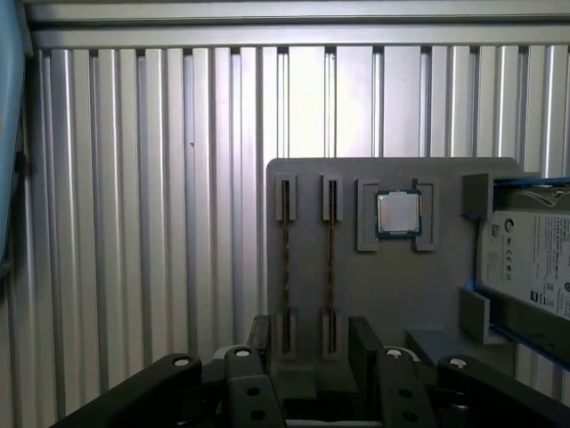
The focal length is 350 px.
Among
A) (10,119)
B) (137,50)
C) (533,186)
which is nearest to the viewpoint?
(533,186)

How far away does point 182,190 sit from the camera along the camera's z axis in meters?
0.296

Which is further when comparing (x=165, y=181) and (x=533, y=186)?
(x=165, y=181)

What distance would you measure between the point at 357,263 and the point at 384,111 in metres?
0.127

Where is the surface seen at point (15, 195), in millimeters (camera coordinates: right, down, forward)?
(-233, -19, 301)

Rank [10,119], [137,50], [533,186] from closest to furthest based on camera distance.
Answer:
[533,186]
[10,119]
[137,50]

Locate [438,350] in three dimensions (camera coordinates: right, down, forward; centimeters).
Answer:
(11.8, 10.2, 26.8)

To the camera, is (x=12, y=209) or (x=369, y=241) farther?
(x=12, y=209)

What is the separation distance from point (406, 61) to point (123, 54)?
23.5 centimetres

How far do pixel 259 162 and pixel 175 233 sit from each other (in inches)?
3.64

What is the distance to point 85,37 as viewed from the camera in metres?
0.292

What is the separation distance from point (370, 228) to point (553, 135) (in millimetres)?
172

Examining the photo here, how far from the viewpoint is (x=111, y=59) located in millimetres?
292

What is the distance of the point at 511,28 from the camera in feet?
0.933

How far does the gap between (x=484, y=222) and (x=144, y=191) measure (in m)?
0.276

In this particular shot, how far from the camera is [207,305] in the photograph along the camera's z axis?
30.1 cm

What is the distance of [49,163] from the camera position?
29.8cm

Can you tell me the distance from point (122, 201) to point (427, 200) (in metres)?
0.251

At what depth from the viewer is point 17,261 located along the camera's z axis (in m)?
0.305

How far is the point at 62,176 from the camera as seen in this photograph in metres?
0.298

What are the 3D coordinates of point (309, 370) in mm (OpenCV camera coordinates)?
(20, 129, 296)

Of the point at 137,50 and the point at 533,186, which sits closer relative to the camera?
the point at 533,186

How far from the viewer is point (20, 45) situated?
26.0 cm
